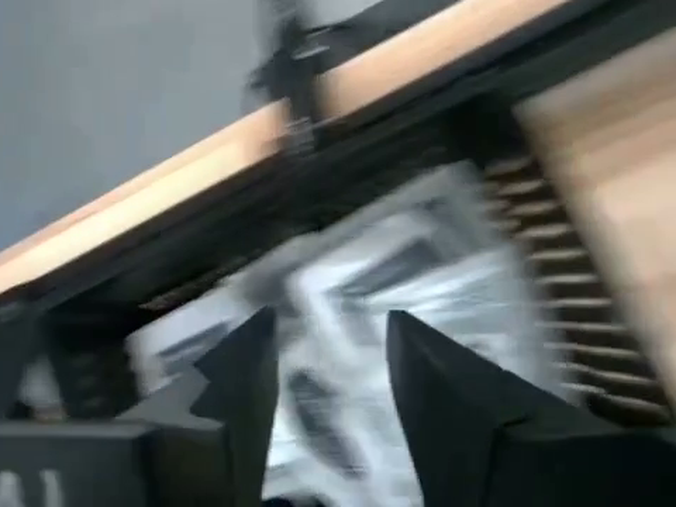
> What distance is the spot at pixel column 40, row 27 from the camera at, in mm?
1136 mm
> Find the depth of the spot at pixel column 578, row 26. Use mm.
146 mm
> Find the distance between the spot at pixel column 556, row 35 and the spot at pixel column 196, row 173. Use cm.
13.3 cm
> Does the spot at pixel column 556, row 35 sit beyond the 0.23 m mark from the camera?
no
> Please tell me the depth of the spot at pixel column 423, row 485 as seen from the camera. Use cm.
8.7 cm
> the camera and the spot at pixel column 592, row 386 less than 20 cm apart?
yes
